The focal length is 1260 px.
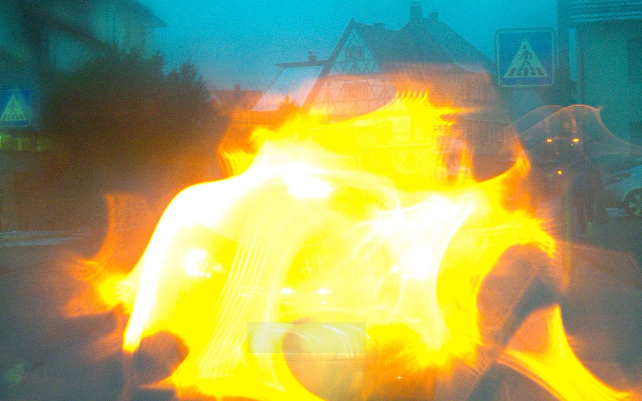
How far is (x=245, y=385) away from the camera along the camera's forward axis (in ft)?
23.8

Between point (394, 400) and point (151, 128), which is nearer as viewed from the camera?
point (394, 400)

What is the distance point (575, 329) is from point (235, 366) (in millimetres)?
4892

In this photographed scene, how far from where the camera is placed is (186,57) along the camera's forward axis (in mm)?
35726

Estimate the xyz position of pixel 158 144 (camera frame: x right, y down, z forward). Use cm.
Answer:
(-437, -149, 3382)

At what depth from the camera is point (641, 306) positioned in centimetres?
1264

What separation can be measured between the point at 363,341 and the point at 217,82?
3009 cm

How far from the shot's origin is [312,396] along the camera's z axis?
7.16 meters

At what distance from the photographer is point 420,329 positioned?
722 centimetres

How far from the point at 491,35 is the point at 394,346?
10455 mm

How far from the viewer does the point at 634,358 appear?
957 cm

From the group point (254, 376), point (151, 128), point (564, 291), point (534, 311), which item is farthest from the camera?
point (151, 128)

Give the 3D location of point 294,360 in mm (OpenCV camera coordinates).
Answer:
(-152, 909, 7184)

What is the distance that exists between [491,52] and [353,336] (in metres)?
10.5

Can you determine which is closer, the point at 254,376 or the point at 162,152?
the point at 254,376

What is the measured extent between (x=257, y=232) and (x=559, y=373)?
307cm

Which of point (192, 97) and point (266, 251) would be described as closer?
point (266, 251)

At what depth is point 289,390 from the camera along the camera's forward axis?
713 cm

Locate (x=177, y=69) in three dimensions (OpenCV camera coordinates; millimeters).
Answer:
(-4109, -3736, 35919)

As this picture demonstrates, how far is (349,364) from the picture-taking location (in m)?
7.20

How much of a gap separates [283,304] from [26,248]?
19.3 metres

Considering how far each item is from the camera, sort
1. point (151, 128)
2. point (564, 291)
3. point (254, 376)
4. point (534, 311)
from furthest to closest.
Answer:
1. point (151, 128)
2. point (564, 291)
3. point (534, 311)
4. point (254, 376)

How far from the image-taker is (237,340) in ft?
23.7
